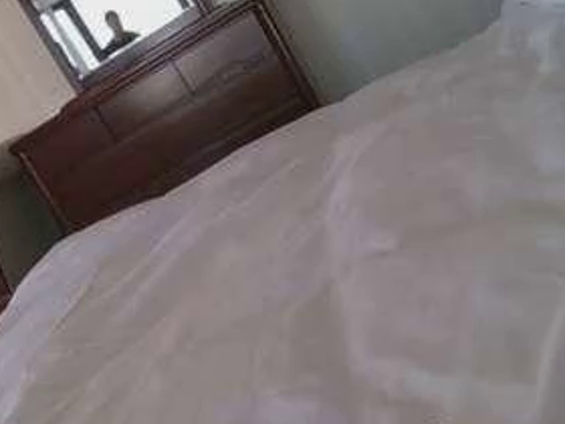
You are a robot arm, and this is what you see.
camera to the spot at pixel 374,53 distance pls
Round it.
347 centimeters

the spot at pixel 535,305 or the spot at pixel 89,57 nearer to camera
the spot at pixel 535,305

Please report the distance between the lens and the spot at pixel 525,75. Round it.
92 centimeters

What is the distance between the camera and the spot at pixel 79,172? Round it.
316 centimeters

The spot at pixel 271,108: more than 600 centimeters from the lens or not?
no

